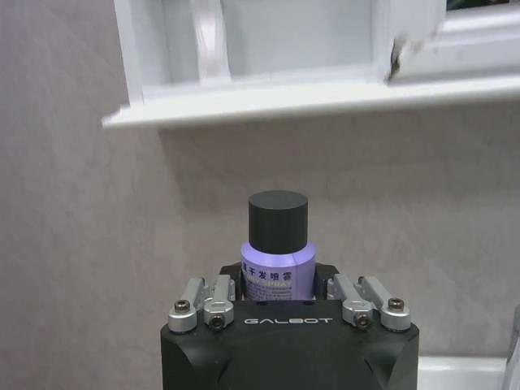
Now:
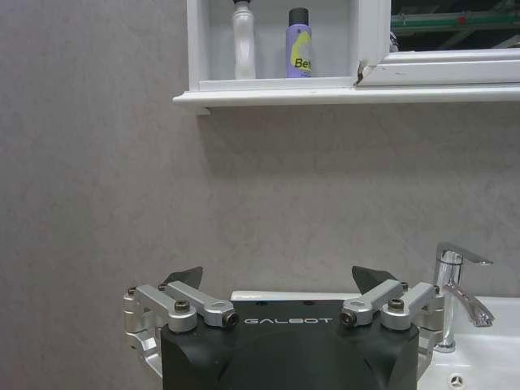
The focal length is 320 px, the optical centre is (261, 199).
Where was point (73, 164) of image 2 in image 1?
[12, 202]
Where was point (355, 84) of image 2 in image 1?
[387, 79]
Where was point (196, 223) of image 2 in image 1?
[173, 270]
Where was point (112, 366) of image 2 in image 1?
out of view
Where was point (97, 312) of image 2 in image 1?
[70, 375]
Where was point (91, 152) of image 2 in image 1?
[31, 186]
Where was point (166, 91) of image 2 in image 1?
[115, 98]
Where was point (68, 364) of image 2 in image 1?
out of view
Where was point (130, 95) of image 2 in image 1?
[68, 107]
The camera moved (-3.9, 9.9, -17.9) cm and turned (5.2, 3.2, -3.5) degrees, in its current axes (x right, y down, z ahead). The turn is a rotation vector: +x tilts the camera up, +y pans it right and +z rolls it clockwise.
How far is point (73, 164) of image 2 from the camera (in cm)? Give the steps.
Match in image 1: (12, 202)
Lens distortion: small
Without the rotation = (12, 202) rotated by (-5.2, -3.2, 3.5) degrees = (-19, 215)
Shift in x = -19 − 73 = -92 px
Pixels from centre = -19 − 261 = -280 px
Depth = (focal length × move right − pixels from centre × move ahead) / shift = (320 × (-3.9) − (-280) × (-17.9)) / (-92) = (-1248 − 5012) / (-92) = -6260 / (-92) = 68.0 cm
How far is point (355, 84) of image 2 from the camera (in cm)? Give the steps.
Match in image 1: (387, 79)
Lens distortion: small
Without the rotation = (387, 79) rotated by (-5.2, -3.2, 3.5) degrees = (369, 120)
Shift in y = 120 − 84 = 36 px
Pixels from centre = 120 − 199 = -79 px
Depth = (focal length × move down − pixels from centre × move ahead) / shift = (320 × 9.9 − (-79) × (-17.9)) / 36 = (3168 − 1414.1) / 36 = 1753.9 / 36 = 48.7 cm
